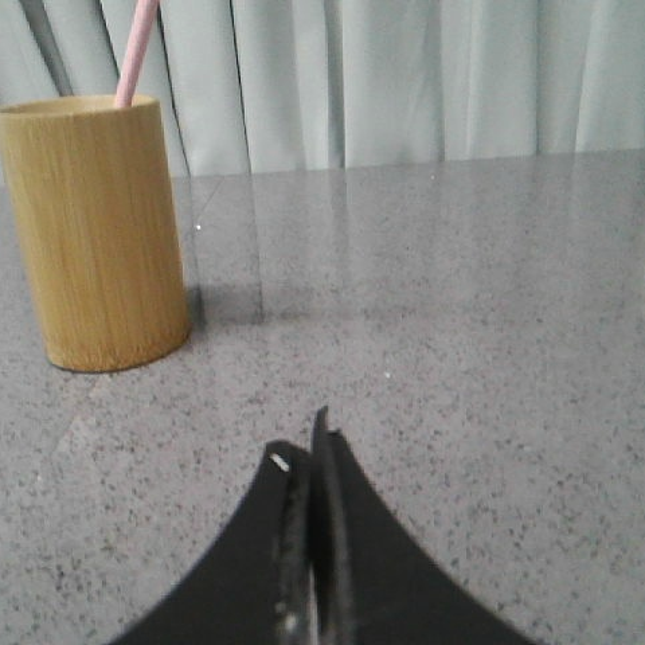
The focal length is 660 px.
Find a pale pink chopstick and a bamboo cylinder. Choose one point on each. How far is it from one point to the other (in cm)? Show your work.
Pale pink chopstick: pixel (143, 26), depth: about 29.1 cm
Bamboo cylinder: pixel (86, 164), depth: about 30.5 cm
Offset across the image: about 6.4 cm
Depth offset = 30.5 - 29.1 = 1.4 cm
Straight-line distance = sqrt(offset across the image^2 + depth offset^2) = sqrt(6.4^2 + 1.4^2) = 6.6 cm
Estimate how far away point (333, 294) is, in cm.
42.2
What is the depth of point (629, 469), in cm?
24.9
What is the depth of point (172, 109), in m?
0.737
